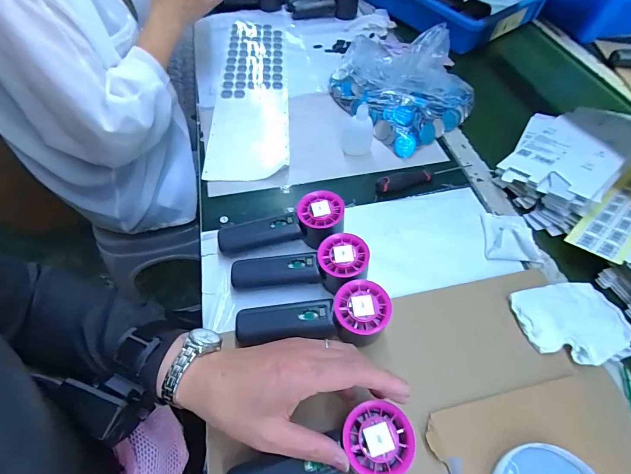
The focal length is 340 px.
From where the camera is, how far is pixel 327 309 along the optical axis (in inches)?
13.80

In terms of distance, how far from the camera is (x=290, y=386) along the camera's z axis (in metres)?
0.25

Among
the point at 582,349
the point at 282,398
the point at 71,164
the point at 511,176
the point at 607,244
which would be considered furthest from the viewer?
the point at 71,164

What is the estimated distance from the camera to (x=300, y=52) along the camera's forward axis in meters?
0.73

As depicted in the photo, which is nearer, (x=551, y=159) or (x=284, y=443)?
(x=284, y=443)

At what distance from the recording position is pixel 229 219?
0.47 metres

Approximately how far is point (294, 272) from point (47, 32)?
40.8cm

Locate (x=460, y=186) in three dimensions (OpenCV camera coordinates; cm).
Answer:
(22.1, -7.6, 52.1)

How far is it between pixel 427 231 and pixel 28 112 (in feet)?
1.92

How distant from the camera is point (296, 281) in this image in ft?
1.28

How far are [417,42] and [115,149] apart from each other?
552 millimetres

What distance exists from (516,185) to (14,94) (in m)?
0.71

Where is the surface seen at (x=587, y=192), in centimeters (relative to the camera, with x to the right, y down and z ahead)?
(35.8, -5.8, 44.8)

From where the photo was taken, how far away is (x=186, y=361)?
0.906 ft

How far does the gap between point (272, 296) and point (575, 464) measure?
1.066 ft

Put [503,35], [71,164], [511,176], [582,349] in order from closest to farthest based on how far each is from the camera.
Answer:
[582,349], [511,176], [71,164], [503,35]

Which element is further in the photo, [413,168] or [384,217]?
[413,168]

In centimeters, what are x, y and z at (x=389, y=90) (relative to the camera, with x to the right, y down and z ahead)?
(13.0, -25.6, 60.0)

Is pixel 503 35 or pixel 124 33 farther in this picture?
pixel 503 35

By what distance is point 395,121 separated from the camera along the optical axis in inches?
21.83

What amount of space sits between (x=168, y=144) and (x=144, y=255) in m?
0.27

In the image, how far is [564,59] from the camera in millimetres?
823

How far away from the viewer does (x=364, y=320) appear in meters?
0.34
